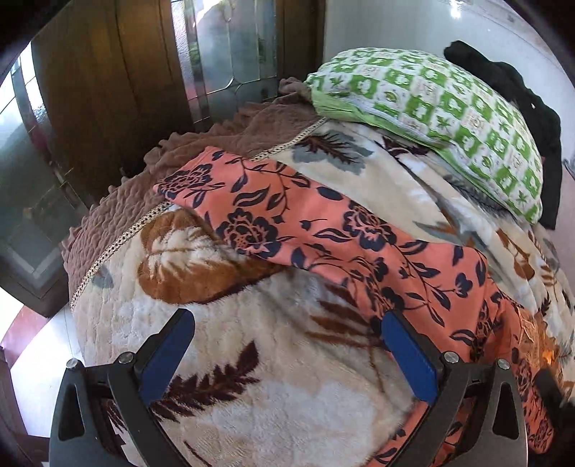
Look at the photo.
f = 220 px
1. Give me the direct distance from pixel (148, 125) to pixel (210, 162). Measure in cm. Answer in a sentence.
The segment joining pixel (148, 125) and pixel (210, 162) has a length of 53.0 centimetres.
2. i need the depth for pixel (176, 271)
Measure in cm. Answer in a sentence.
In camera coordinates, pixel (176, 271) has a depth of 22.8 centimetres.
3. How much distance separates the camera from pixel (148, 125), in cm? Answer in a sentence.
In this image, the depth of pixel (148, 125) is roughly 56.9 centimetres.
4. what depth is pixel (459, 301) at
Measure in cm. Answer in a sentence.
In camera coordinates, pixel (459, 301) has a depth of 18.2 centimetres.
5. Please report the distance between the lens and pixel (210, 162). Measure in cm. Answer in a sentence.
Measured from the camera, pixel (210, 162) is 30.9 centimetres away.
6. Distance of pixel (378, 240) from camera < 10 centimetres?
nope
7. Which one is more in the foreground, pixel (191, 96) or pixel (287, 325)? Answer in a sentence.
Of the two, pixel (191, 96) and pixel (287, 325), the one nearest the camera is pixel (287, 325).
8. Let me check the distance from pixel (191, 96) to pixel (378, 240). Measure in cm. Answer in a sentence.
The 3D distance between pixel (191, 96) and pixel (378, 240) comes to 78.3 centimetres.
